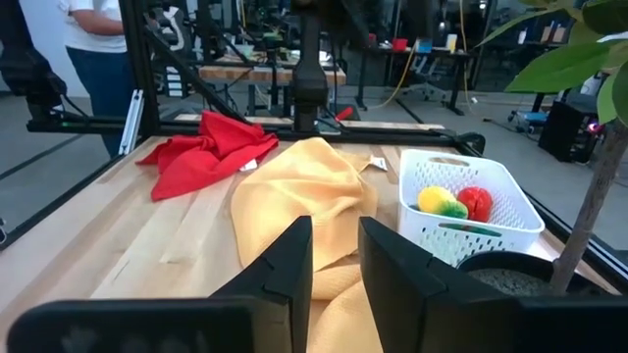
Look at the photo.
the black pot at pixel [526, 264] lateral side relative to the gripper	Right.
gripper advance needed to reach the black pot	12 centimeters.
